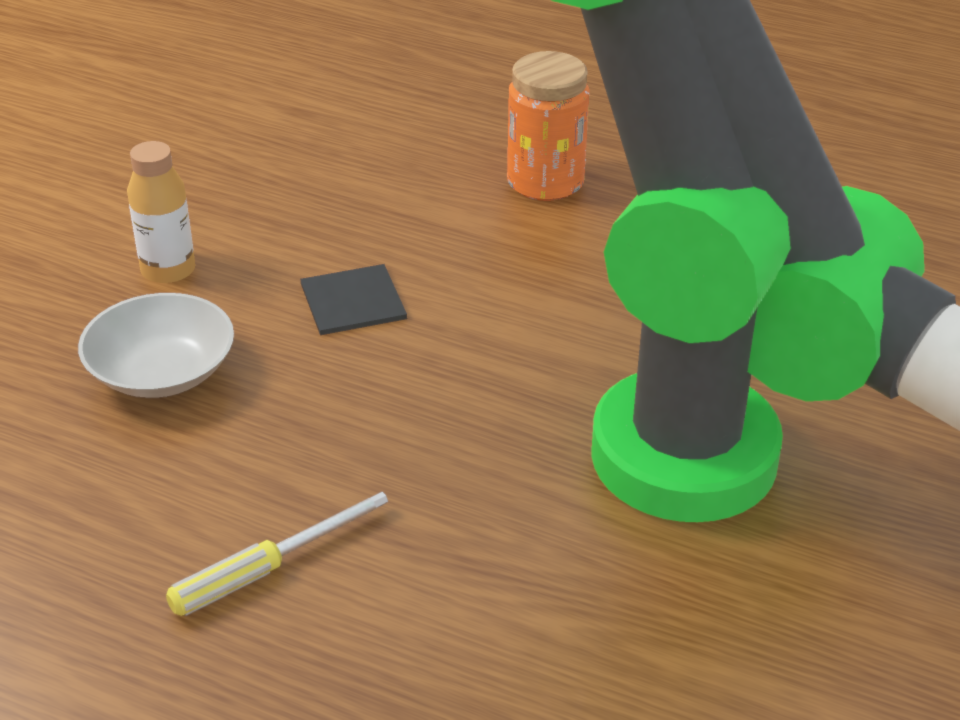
The camera's distance to the tile located at column 353, row 299 comes out to 1187 millimetres.
The surface at column 231, row 586 appears at a camera distance of 950 millimetres.
Seen from the camera, the bowl located at column 156, row 344 lies at a depth of 1144 millimetres.
The depth gap between the screwdriver located at column 254, row 562 and the farther surface at column 142, row 132 is 427 millimetres.
Measured from the camera, the surface at column 829, row 453 is 1063 millimetres away.
